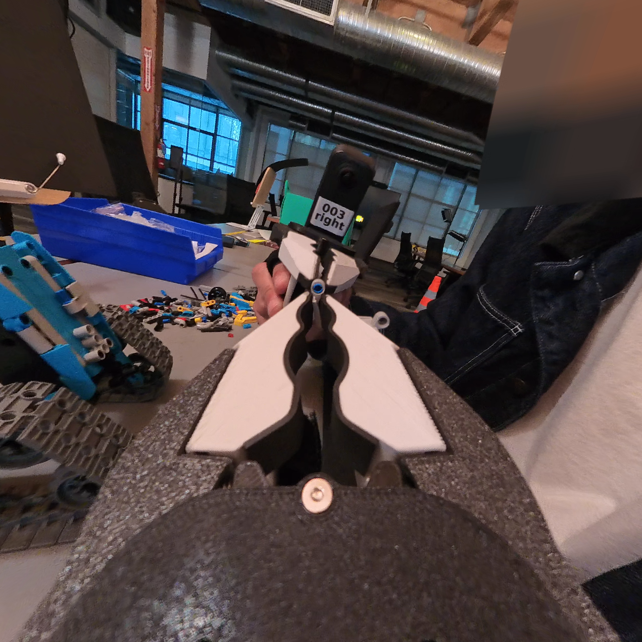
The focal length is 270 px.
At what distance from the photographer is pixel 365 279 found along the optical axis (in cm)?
478.3

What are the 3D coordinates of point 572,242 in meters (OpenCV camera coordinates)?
(0.218, -0.068, 0.234)

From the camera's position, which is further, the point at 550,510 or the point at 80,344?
the point at 550,510

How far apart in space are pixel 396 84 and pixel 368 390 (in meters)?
5.496

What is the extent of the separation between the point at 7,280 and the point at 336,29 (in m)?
3.919

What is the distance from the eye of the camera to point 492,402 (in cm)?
29.7

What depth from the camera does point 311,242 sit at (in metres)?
0.219

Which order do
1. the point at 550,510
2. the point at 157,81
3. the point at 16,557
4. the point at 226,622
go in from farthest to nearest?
the point at 157,81
the point at 550,510
the point at 16,557
the point at 226,622

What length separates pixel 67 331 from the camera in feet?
0.569

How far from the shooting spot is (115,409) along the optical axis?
0.244 metres

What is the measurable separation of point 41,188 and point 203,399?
0.521 metres

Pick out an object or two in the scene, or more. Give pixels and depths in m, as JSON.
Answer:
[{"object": "blue-grey tracked model", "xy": [62, 330], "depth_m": 0.170}, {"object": "blue bin", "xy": [121, 232], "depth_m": 0.503}]

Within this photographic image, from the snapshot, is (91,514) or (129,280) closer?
(91,514)

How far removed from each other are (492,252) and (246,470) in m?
0.377

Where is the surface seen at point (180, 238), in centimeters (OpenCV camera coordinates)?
(-26.8, -15.6, 51.1)

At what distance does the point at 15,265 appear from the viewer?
155mm

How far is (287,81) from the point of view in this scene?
4.424 metres

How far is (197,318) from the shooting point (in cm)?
41.5
